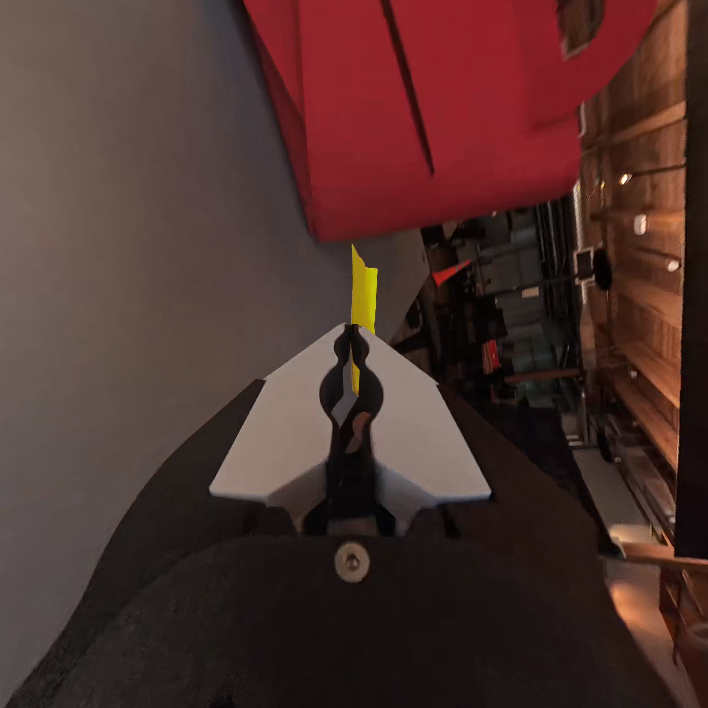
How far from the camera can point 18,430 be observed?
4.60 inches

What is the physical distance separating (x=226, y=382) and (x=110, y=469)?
80 mm

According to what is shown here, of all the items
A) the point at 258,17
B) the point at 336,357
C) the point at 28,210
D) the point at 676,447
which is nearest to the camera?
the point at 336,357

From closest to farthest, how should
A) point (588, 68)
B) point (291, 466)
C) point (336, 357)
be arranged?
point (291, 466) < point (336, 357) < point (588, 68)

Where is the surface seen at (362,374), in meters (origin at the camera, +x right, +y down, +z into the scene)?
(0.004, 0.008, 0.123)

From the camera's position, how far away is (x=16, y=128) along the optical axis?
134 mm

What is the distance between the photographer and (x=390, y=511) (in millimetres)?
76

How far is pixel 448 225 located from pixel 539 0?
3.38 metres

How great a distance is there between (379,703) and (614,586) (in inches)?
279.54

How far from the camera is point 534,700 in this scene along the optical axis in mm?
37

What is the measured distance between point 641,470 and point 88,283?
7.07m

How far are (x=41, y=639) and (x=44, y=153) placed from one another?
207mm

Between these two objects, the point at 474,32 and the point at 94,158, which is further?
the point at 474,32

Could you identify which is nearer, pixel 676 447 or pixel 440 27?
pixel 440 27

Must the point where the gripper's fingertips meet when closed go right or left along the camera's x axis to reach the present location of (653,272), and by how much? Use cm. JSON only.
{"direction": "right", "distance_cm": 455.1}

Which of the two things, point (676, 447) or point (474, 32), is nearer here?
point (474, 32)

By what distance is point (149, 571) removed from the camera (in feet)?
0.17

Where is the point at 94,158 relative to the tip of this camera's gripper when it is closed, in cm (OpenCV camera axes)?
(-14.0, -9.1, 0.8)

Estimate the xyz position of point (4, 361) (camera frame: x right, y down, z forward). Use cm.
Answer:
(-13.8, 0.3, 11.8)

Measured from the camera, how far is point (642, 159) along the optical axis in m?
4.29

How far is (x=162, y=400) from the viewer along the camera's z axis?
0.548 feet

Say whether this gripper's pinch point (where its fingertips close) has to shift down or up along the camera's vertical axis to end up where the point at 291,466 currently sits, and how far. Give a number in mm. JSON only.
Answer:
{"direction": "down", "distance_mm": 41}

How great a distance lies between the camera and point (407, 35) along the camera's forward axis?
220 mm

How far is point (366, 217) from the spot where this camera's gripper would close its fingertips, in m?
0.19

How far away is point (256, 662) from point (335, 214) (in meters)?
0.32

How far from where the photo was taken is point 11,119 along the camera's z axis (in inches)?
5.24

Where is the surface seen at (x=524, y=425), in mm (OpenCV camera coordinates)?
(473, 199, 825)
